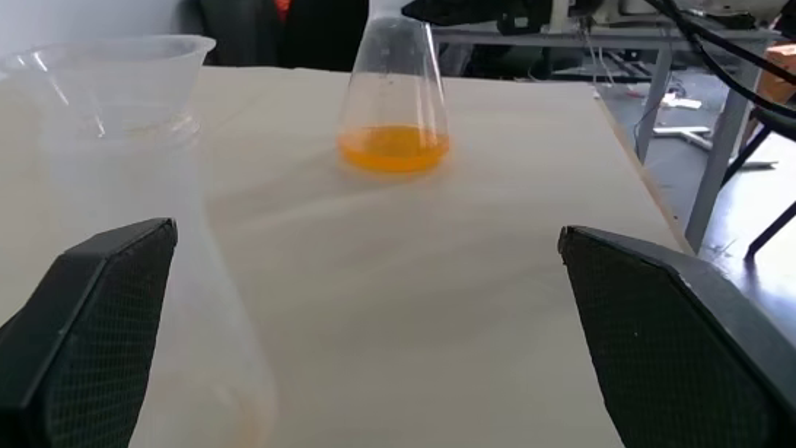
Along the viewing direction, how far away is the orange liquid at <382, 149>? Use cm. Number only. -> 43.7
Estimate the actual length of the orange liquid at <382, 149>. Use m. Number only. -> 0.086
